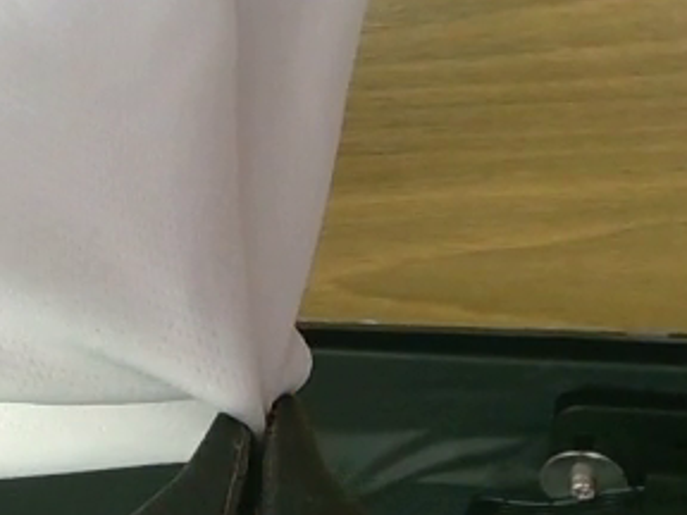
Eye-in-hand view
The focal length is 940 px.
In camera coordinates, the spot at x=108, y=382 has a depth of 15.7 centimetres.
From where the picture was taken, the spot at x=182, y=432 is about 16.0 centimetres away.
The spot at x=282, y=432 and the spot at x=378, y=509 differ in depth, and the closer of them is the spot at x=282, y=432.
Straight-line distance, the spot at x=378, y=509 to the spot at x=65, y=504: 14.7 centimetres.
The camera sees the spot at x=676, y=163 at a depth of 25.6 centimetres.
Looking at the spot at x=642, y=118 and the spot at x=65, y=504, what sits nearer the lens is the spot at x=642, y=118.
